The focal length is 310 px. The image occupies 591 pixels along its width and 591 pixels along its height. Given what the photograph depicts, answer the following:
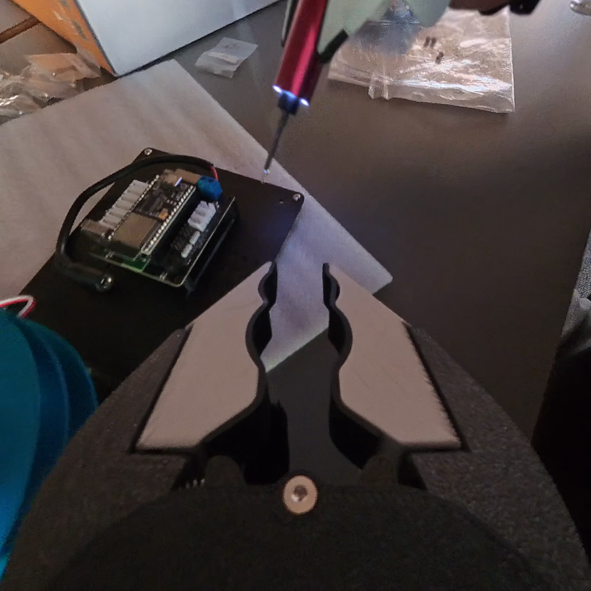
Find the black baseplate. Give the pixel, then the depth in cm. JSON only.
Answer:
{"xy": [255, 231], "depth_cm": 20.3}

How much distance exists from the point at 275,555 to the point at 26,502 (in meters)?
0.081

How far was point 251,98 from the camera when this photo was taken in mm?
282

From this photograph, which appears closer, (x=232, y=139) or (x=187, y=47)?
(x=232, y=139)

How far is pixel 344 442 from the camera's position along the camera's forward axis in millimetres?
76

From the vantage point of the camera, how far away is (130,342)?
17.3 cm

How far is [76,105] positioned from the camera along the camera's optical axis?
0.280 meters

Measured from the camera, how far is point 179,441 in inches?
2.53

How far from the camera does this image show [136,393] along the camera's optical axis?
0.075 m

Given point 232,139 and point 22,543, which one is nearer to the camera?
point 22,543

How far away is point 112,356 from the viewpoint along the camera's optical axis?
0.170 meters

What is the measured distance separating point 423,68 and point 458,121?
0.249ft

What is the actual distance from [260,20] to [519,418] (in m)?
0.441

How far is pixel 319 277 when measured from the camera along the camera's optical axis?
196 millimetres

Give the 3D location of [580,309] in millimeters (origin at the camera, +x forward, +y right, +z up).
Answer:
(306, 292, -14)

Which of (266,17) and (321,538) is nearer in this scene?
(321,538)

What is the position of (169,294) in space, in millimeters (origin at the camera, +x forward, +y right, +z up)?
(185, -75, 1)

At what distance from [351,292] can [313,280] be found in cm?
8.4
